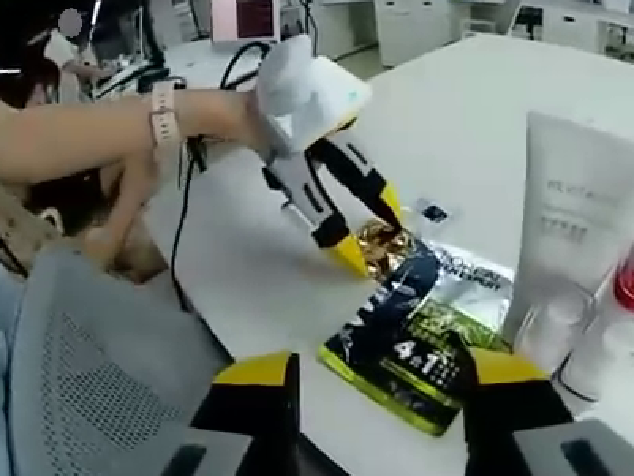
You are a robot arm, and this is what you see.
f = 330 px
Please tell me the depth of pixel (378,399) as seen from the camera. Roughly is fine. approx. 0.22 m
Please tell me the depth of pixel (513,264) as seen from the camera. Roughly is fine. approx. 0.26 m
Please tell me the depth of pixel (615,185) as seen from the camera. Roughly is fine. approx. 0.09 m
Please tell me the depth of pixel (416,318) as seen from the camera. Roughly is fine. approx. 0.25 m
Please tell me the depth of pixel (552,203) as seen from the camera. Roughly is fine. approx. 0.11 m
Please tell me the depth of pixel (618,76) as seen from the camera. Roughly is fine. approx. 0.49 m
